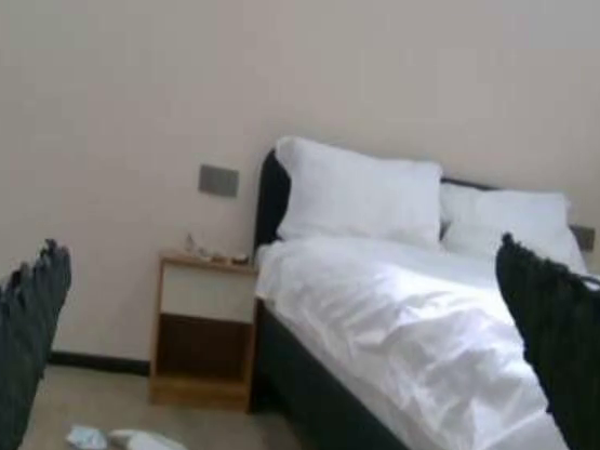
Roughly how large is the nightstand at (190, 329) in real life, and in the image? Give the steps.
True size ≈ 40.3 cm
Opposite edges: (154, 326), (255, 335)
Size in pixels = √((255 − 154)² + (335 − 326)²) = 101 px
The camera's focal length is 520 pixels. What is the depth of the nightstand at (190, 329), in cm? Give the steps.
Depth = focal length × true size / size in pixels = 520 × 40.3 / 101 = 207.5 cm
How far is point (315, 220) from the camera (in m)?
2.129
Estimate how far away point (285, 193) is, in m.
2.243
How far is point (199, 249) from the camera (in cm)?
210.4
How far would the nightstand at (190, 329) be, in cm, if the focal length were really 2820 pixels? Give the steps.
Depth = focal length × true size / size in pixels = 2820 × 40.3 / 101 = 1125.2 cm
